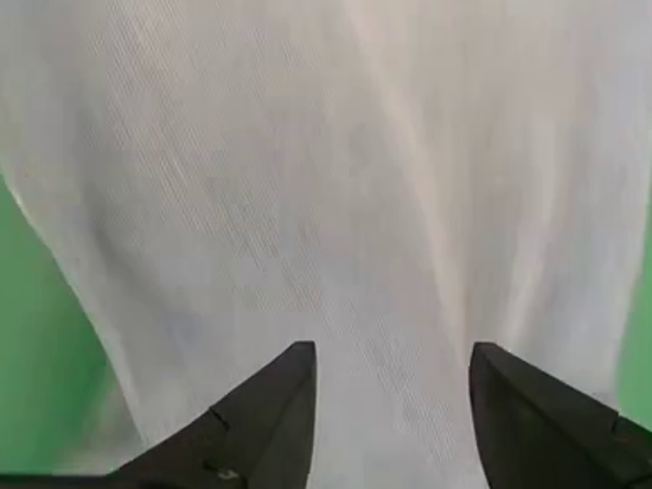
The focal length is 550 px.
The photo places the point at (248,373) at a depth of 7 inches.
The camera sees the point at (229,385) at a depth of 7 inches.
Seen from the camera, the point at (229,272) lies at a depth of 7 inches.
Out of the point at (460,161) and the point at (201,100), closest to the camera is the point at (201,100).
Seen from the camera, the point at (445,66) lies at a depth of 8 inches.
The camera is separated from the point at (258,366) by 7 inches.
